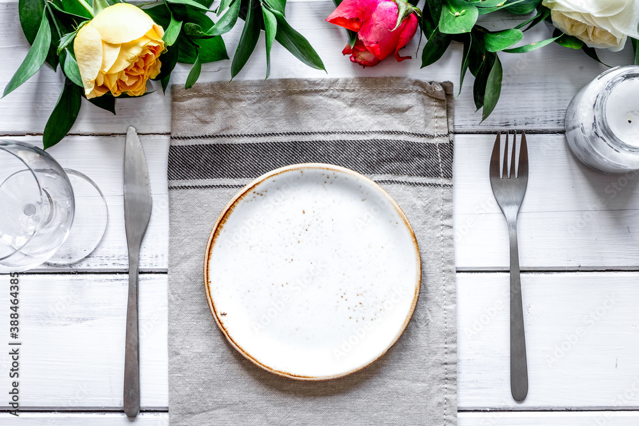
**From the camera, how far is the plate rim at (225, 218) (cm)? Roughly is fine. Return JSON.**
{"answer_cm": 41}

**depth of point (540, 242)
In cm, please. Roughly is fine. Return JSON.**
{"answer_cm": 43}

**Next: the white ceramic plate or point (86, 39), which is closer to the camera? Return JSON.**
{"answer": "point (86, 39)"}

**Work out how far the fork handle at (517, 324) is from the knife handle at (131, 342). In cm, please. Roughly is fine. Return JSON.**
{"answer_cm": 30}

**Calculate the distance from the white ceramic plate at (313, 271) to the plate rim at (225, 218). In cm, please. Roughly is fine. Return JSON.**
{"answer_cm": 8}

**Need depth of the knife handle at (131, 342) from the camera. In cm, please. Roughly is fine. Return JSON.**
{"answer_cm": 42}

